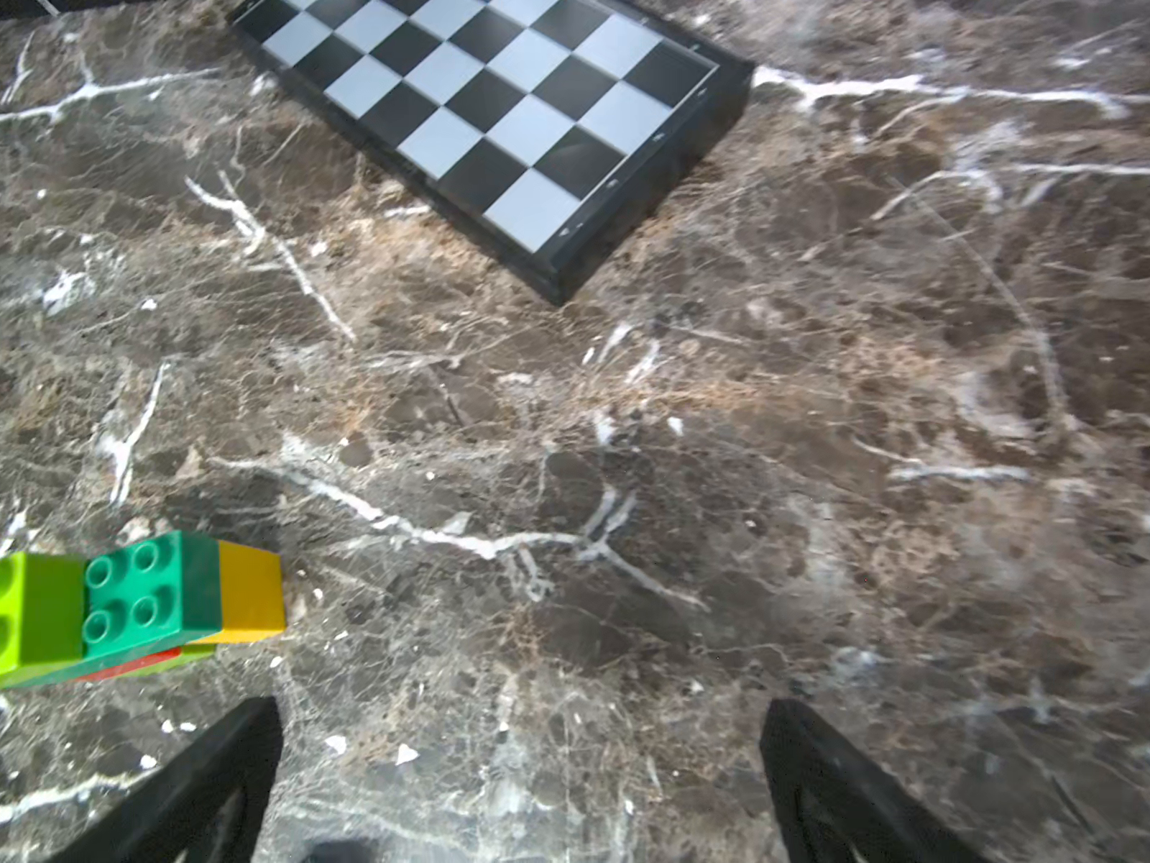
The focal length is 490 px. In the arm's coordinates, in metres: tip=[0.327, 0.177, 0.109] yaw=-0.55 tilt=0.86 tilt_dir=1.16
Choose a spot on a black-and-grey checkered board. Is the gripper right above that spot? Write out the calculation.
Black-and-grey checkered board: at (507, 113)
Going straight down, the gripper lands at: (558, 688)
Error right in the image: about -0.017 m
Error up in the image: about 0.244 m
Image right, in the arm's axes = (cos(yaw), sin(yaw)) = (cos(-0.55), sin(-0.55)) = (0.853, -0.523)
Image up, in the arm's axes = (-sin(yaw), cos(yaw)) = (0.523, 0.853)
Move = error right * image right + error up * image up = -0.017 * (0.853, -0.523) + 0.244 * (0.523, 0.853) = (0.113, 0.217) m
Goal = tip + move = (0.327, 0.177) + (0.113, 0.217) = (0.440, 0.394) m
Length of the move = sqrt(0.113^2 + 0.217^2) = 0.245 m
Lined up (within 0.02 m)? 0.245 >= 0.02, so no
